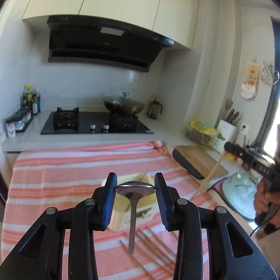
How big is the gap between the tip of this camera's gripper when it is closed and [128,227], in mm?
323

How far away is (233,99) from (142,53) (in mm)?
870

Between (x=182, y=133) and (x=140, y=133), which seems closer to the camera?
(x=140, y=133)

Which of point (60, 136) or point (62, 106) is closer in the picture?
point (60, 136)

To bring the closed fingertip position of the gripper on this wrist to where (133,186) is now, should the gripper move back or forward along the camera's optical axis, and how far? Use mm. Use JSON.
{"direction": "back", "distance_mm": 27}

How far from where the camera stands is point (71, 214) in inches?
2.49

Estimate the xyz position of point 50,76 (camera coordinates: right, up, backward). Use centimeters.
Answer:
(-74.2, 54.1, -83.5)

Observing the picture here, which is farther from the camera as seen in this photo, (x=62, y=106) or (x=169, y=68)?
(x=169, y=68)

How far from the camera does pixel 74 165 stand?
1.816 feet

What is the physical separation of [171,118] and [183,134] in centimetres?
18.6

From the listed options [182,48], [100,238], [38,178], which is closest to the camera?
[100,238]

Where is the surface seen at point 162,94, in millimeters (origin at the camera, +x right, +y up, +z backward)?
(229, 450, -1253)

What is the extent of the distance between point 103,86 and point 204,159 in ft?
3.29

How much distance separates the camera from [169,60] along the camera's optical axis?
112.2 cm

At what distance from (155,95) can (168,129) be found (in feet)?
1.49

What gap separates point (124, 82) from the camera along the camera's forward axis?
1.17 m

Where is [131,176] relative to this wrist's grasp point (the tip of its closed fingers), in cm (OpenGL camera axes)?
(-2.2, -8.1, -29.3)

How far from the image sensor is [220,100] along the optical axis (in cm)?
89.0

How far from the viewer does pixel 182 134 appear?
1083mm

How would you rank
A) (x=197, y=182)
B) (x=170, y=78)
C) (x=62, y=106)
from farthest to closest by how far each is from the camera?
(x=170, y=78), (x=62, y=106), (x=197, y=182)

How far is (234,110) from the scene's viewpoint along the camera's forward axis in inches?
31.94

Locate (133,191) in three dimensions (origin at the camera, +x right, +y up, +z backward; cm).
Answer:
(-0.5, -4.2, -10.4)

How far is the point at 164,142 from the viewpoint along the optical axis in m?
0.88

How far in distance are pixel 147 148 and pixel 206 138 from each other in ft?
1.58

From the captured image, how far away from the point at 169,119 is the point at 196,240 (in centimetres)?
119.2

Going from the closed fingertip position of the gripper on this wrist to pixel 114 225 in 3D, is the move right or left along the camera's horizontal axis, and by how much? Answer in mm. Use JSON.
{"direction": "left", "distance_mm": 63}

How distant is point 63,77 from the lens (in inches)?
35.33
